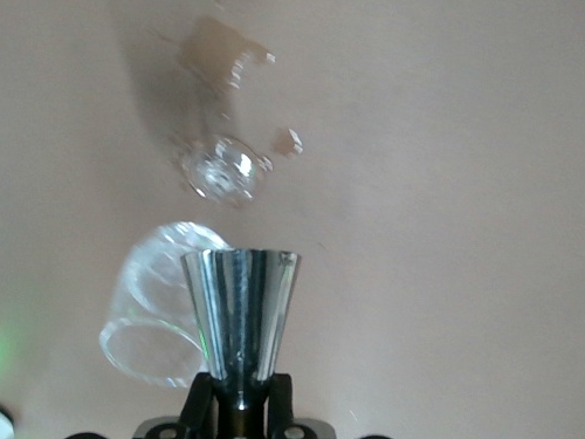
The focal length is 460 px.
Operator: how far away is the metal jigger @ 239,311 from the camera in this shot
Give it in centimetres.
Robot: 13.9 cm
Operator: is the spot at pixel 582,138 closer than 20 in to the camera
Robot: yes
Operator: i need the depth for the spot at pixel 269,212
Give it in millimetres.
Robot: 427 mm
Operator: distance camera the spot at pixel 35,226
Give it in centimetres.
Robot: 46.6 cm
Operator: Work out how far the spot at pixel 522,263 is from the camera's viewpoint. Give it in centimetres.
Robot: 43.7 cm
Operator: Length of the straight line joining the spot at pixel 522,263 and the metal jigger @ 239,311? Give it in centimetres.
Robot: 37.9 cm
